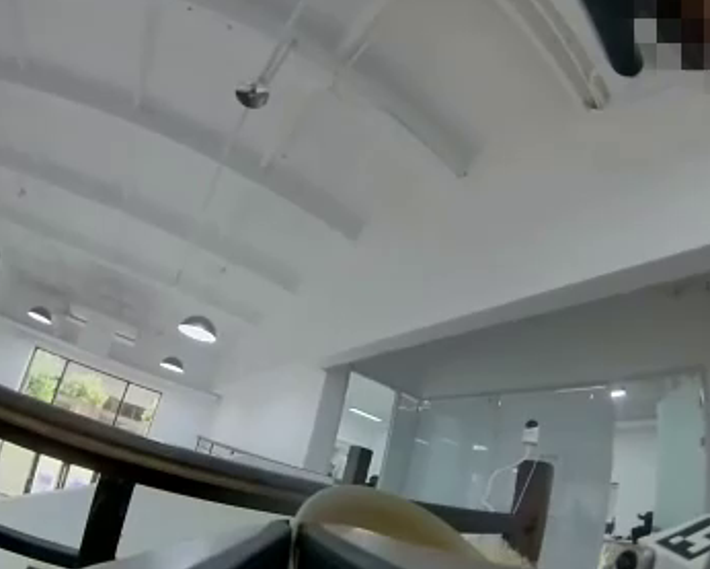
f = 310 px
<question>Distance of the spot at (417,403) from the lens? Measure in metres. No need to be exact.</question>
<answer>The spot at (417,403) sits about 4.6 m away.</answer>
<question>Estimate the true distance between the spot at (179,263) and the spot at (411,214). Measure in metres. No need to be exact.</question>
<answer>Just about 3.8 m.</answer>
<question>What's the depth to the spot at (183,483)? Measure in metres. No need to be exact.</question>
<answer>I'd estimate 0.4 m.</answer>
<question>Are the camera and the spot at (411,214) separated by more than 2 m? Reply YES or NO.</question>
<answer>YES</answer>
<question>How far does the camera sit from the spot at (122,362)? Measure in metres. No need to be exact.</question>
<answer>Depth: 5.2 m.</answer>
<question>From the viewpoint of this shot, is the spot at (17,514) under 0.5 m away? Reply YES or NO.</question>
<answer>NO</answer>
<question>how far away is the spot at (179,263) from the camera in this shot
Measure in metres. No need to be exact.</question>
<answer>Estimated at 4.8 m.</answer>
